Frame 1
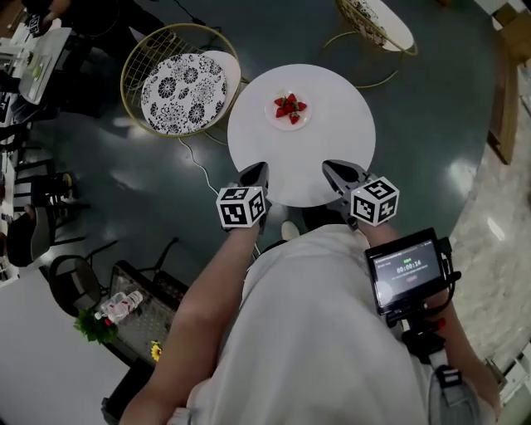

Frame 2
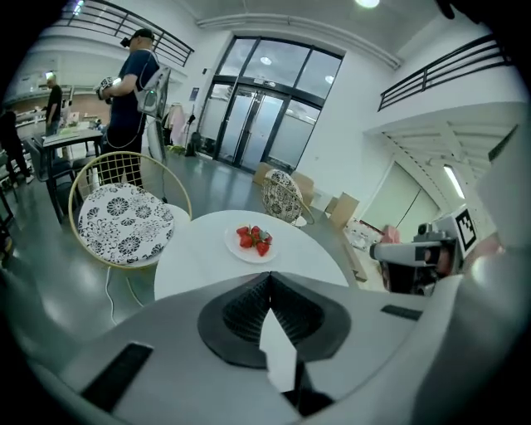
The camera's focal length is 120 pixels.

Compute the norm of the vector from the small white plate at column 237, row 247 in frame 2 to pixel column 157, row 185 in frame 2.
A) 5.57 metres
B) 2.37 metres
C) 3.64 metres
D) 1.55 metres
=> B
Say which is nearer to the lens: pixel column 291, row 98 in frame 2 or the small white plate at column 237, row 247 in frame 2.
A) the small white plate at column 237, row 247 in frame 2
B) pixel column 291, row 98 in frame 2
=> A
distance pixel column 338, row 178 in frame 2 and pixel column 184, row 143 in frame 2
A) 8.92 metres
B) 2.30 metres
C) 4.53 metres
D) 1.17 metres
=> C
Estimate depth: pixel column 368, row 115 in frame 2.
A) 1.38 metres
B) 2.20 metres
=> B
